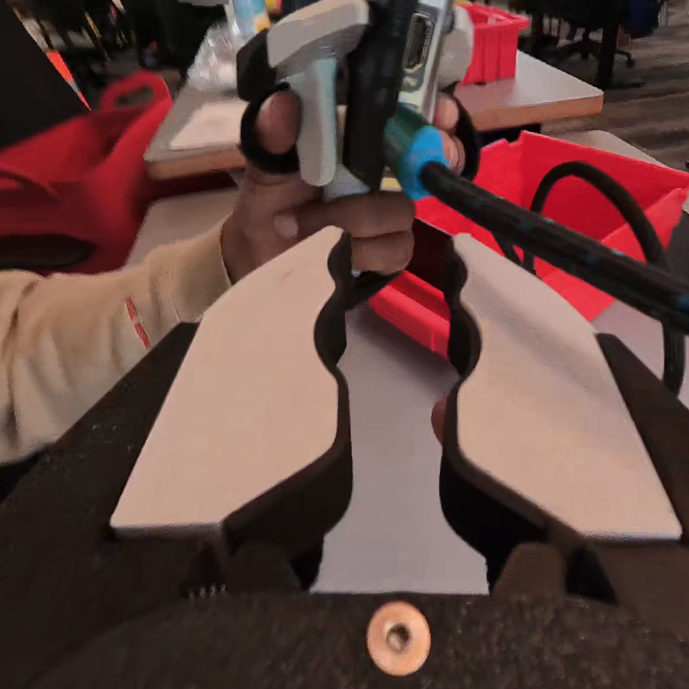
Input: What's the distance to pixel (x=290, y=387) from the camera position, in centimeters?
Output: It's 8.4 centimeters away.
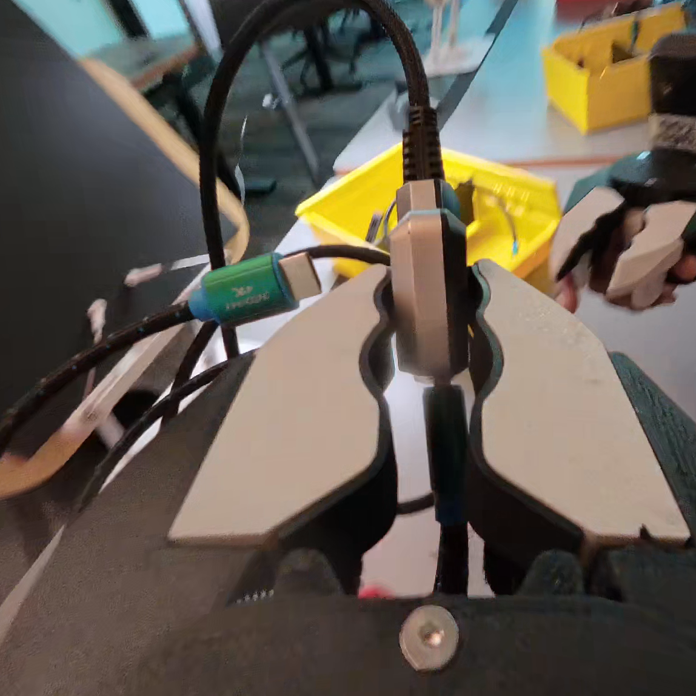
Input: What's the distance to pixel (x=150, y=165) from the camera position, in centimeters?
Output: It's 50.5 centimeters away.
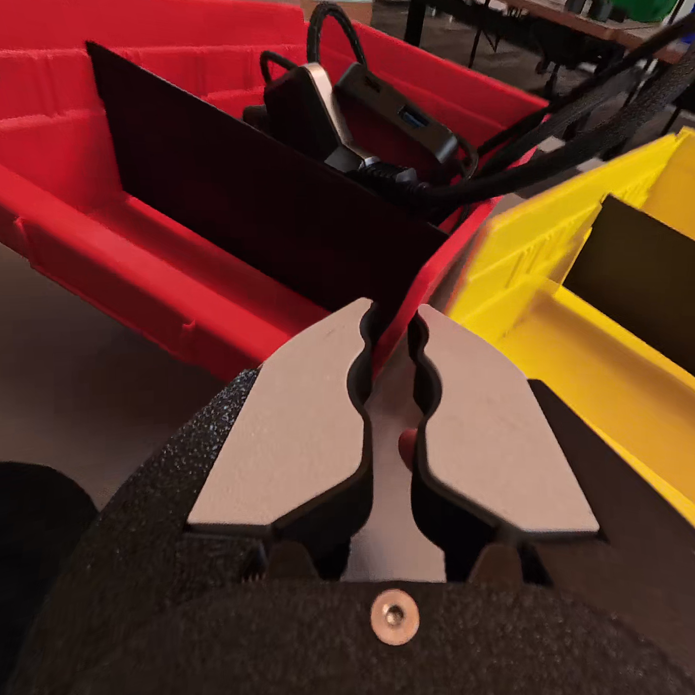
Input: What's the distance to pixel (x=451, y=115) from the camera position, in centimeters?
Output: It's 30.2 centimeters away.
